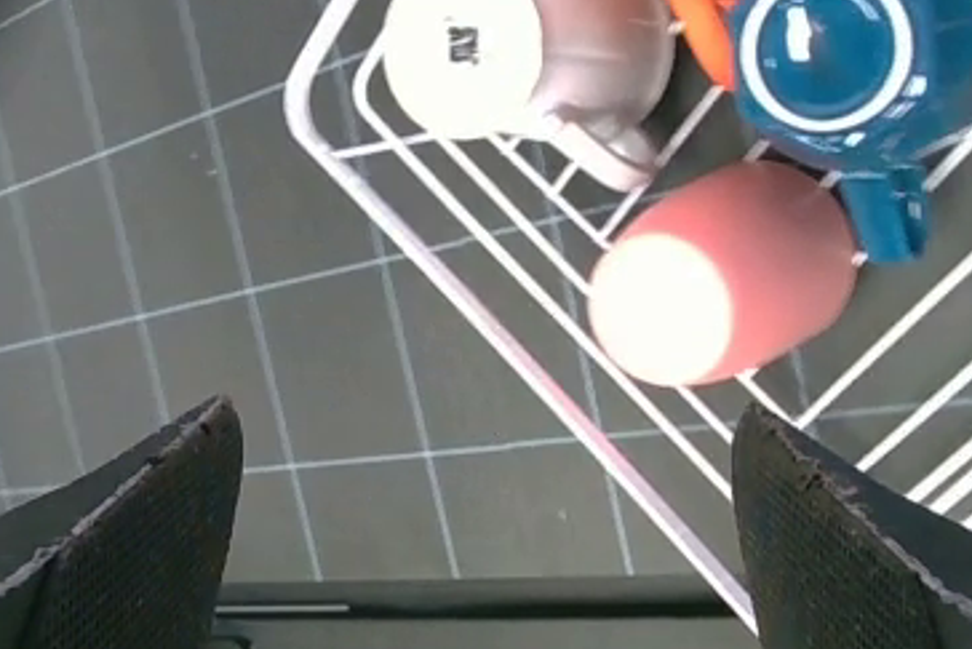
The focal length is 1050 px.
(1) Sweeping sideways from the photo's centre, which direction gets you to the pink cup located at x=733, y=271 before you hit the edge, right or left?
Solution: right
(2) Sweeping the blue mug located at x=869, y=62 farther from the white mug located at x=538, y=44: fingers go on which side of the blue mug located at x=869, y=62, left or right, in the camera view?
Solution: left
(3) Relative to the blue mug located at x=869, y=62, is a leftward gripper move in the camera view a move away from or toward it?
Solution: away from
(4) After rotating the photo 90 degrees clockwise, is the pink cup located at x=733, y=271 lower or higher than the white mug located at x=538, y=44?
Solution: lower
